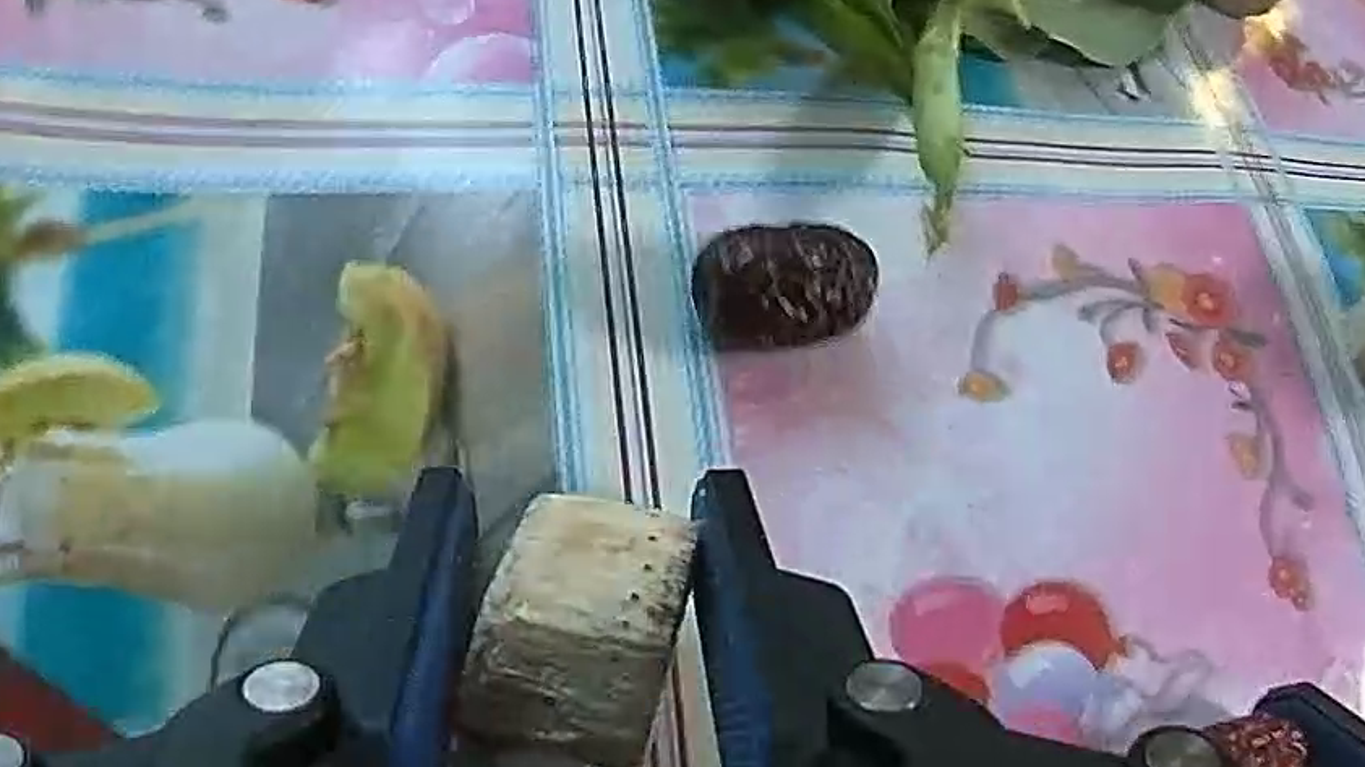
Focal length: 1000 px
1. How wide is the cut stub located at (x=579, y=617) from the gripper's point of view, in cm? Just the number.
1.9
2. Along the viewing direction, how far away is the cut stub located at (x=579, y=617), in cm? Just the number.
9.0
